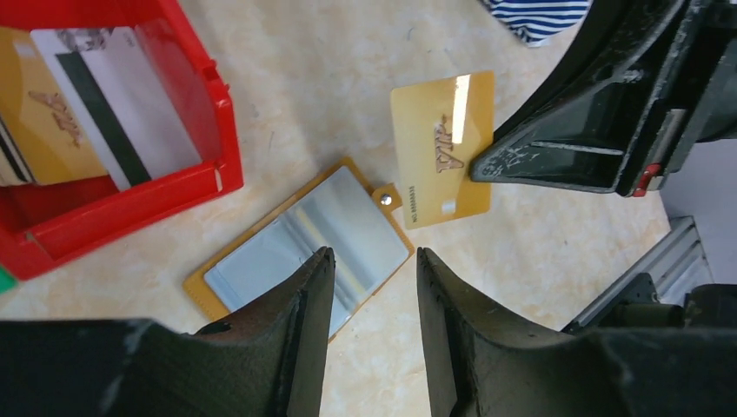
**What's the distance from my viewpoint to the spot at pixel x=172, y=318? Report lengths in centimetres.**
About 23.6cm.

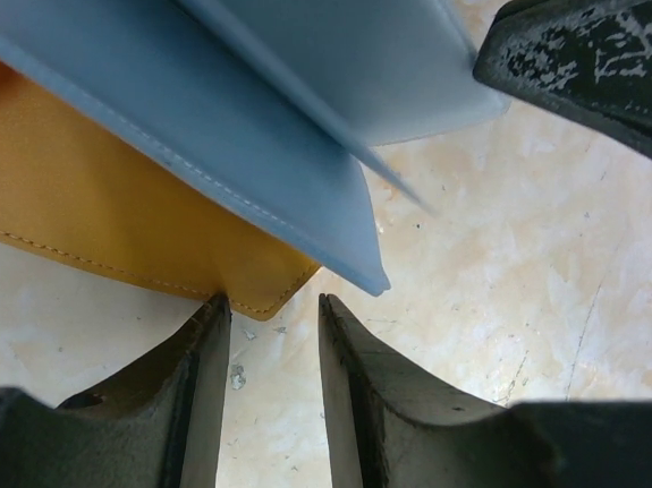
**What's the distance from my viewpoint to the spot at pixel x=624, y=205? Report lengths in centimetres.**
About 23.5cm.

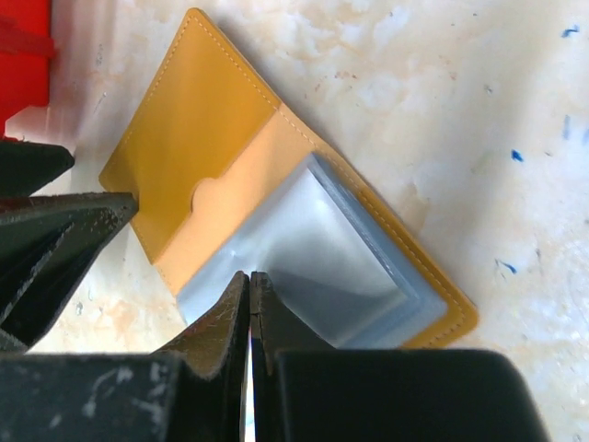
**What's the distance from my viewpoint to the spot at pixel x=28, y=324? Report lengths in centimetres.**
About 15.2cm.

